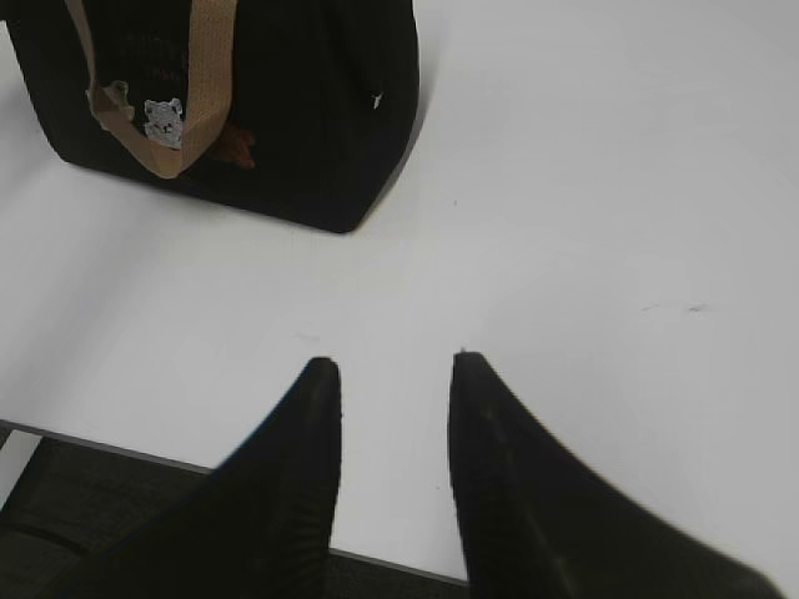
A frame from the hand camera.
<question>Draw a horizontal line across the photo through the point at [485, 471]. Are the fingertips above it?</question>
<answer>Yes</answer>
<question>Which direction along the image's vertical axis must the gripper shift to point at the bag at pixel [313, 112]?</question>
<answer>Up</answer>
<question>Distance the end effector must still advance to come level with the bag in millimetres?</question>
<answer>~261 mm</answer>
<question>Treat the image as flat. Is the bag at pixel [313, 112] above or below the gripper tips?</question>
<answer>Above</answer>
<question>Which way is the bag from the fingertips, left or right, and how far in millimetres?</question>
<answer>42 mm left</answer>
